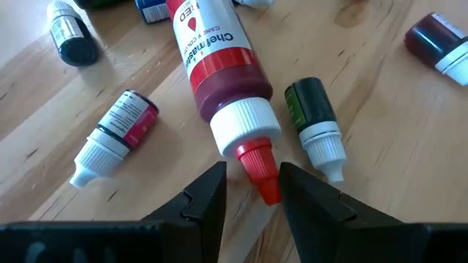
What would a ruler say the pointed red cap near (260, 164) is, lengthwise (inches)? about 1.0 inches
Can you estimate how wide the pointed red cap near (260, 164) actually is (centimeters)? about 1.2 centimeters
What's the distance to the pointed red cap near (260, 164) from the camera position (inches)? about 3.6 inches
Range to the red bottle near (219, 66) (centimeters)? about 9.8 centimeters
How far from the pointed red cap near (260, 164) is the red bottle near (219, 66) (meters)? about 0.044 meters
